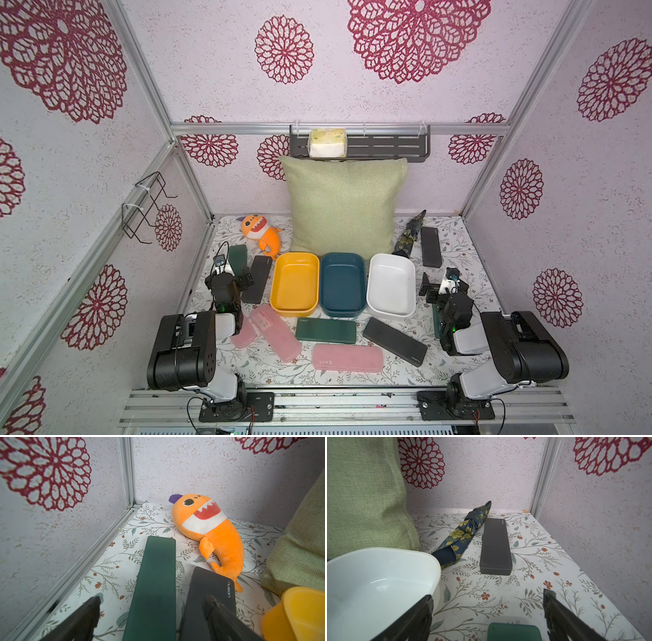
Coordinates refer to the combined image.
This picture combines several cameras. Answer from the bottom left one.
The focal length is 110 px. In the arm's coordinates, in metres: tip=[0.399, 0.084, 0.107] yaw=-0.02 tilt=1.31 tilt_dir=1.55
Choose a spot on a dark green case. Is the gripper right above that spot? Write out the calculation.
Dark green case: at (154, 578)
Where the gripper would land: (153, 628)
Gap right in the picture ≈ 0.002 m
Gap up in the picture ≈ 0.067 m
Picture right, in the arm's axes = (cos(yaw), sin(yaw)) = (cos(-0.02), sin(-0.02)) = (1.000, -0.020)
Picture up, in the arm's axes = (-sin(yaw), cos(yaw)) = (0.020, 1.000)
Move = gap right × picture right + gap up × picture up = 0.002 × (1.000, -0.020) + 0.067 × (0.020, 1.000) = (0.003, 0.067) m
New position = tip + move = (0.399, 0.084) + (0.003, 0.067) = (0.402, 0.151) m
Distance to move = √(0.003² + 0.067²) = 0.067 m
Lined up (within 0.02 m)? 0.067 ≥ 0.02, so no
